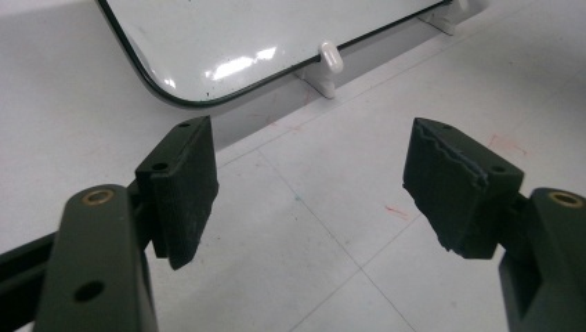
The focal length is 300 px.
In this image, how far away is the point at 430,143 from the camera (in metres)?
0.094

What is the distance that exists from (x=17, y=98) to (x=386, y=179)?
239 millimetres

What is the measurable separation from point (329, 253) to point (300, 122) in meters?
0.092

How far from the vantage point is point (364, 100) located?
0.742 ft

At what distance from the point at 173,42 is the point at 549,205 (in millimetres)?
165

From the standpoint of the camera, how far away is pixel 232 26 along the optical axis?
0.170 meters

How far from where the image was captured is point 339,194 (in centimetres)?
17.6

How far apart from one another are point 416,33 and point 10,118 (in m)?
0.328

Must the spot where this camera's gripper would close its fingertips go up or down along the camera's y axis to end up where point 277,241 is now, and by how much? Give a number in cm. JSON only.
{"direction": "down", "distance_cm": 4.3}

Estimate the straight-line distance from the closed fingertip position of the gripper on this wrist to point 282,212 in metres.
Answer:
0.065

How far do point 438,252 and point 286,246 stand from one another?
8.3 cm

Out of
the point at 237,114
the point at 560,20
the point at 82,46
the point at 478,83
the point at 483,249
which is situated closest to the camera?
the point at 483,249

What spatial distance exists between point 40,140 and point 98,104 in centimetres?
3.9

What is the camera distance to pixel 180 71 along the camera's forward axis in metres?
0.156

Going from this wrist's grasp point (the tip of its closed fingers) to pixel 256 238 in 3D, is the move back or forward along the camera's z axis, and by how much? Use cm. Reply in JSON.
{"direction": "forward", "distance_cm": 4.7}

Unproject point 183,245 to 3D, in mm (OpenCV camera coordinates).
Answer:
(-30, 22, 82)

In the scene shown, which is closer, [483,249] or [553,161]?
[483,249]

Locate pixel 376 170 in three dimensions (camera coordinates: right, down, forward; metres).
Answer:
(0.052, 0.003, 0.189)

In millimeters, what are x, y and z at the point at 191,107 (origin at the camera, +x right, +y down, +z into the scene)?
(-54, -32, 160)

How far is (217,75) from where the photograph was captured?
166 mm

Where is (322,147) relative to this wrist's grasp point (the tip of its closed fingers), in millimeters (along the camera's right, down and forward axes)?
(14, -8, 88)

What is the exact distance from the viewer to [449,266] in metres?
0.158

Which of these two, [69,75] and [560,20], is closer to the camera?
[69,75]

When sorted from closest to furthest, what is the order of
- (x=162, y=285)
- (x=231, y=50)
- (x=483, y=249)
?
(x=483, y=249) → (x=162, y=285) → (x=231, y=50)

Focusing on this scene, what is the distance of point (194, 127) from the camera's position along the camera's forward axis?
97 mm

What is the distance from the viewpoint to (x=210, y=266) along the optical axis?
0.144 metres
